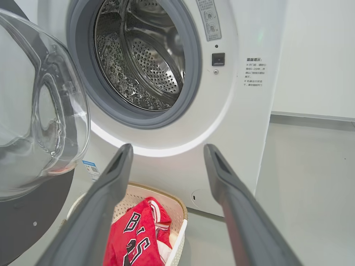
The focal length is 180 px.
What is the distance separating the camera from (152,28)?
0.681 m

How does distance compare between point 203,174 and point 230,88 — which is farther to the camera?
point 203,174

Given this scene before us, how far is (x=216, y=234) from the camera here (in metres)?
0.495

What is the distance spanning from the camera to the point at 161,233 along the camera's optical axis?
461mm

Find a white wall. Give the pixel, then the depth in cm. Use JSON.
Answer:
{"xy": [331, 55], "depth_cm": 71.6}

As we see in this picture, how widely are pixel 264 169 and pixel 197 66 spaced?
530 mm

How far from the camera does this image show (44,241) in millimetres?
490

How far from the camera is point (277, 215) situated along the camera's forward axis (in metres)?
0.537

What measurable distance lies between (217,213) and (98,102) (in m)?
0.449

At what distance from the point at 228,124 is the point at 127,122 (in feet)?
0.810

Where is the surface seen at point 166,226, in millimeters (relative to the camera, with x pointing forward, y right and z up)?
(486, -30, -260)

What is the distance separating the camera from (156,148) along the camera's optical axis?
47.3cm

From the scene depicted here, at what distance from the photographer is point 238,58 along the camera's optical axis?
298mm

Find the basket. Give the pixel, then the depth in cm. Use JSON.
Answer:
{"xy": [180, 211], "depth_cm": 43.9}

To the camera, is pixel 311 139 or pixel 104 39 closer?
pixel 104 39

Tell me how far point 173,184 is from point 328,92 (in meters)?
0.752

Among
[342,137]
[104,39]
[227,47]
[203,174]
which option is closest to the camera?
[227,47]

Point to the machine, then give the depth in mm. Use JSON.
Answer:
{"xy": [243, 122], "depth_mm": 345}

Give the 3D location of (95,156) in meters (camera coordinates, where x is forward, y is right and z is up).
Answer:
(0.559, -0.263, -0.075)

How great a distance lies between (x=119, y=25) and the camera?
68.3cm

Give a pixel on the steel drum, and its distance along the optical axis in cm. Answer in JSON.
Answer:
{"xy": [143, 55], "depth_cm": 75.7}
